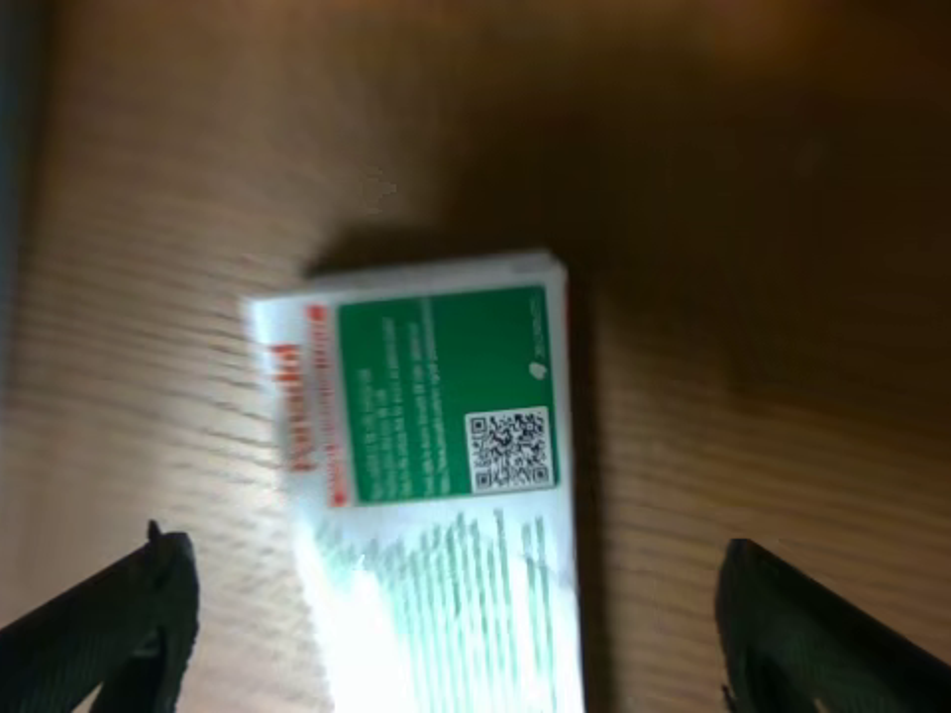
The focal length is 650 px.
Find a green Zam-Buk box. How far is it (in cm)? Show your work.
Location: (415, 353)
Opposite edges: (291, 493), (572, 482)
Apparent size = √((572 − 291)² + (493 − 482)²) = 281 px
Real size ≈ 4.7 cm
Distance from the camera = focal length × real size ÷ apparent size = 650 × 4.7 ÷ 281 = 10.9 cm
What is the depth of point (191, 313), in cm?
13.1
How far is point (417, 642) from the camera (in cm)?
11.3
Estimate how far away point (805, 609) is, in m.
0.071
